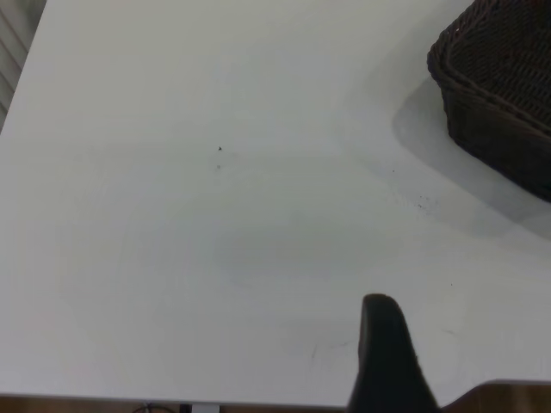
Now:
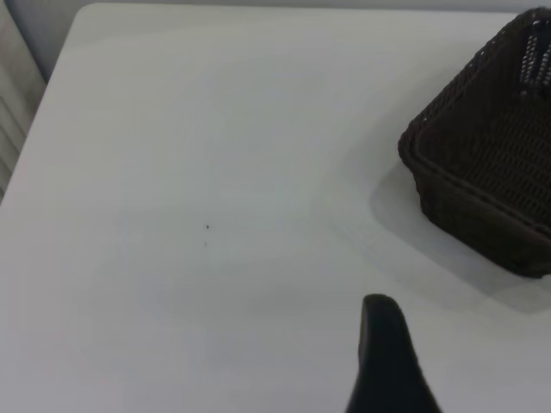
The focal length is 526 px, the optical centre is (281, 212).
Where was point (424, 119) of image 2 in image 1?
[458, 28]
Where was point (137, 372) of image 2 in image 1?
[149, 293]
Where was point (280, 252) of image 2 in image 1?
[296, 176]
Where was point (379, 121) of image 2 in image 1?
[404, 36]
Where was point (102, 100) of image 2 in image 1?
[106, 11]
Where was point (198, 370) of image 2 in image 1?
[211, 293]
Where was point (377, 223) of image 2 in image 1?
[399, 146]
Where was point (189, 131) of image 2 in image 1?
[199, 45]
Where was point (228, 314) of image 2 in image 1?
[242, 238]
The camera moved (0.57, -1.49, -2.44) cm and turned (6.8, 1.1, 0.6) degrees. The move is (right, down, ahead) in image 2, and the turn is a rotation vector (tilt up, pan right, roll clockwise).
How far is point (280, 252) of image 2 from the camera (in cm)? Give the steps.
Match in image 1: (296, 176)
Lens distortion: small
Without the rotation = (296, 176) rotated by (-6.8, -1.1, -0.6) degrees = (286, 238)
Parallax in y = 238 - 252 = -14 px
Pixels from centre = 238 - 212 = 26 px
Depth = (focal length * move down - pixels from centre * move ahead) / parallax = (526 * (-1.49) - 26 * (-2.44)) / (-14) = (-783.74 - (-63.44)) / (-14) = -720.3 / (-14) = 51.4 cm
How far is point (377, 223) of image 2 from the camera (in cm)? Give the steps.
Match in image 1: (399, 146)
Lens distortion: small
Without the rotation = (399, 146) rotated by (-6.8, -1.1, -0.6) degrees = (387, 208)
Parallax in y = 208 - 223 = -15 px
Pixels from centre = 208 - 212 = -4 px
Depth = (focal length * move down - pixels from centre * move ahead) / parallax = (526 * (-1.49) - (-4) * (-2.44)) / (-15) = (-783.74 - 9.76) / (-15) = -793.5 / (-15) = 52.9 cm
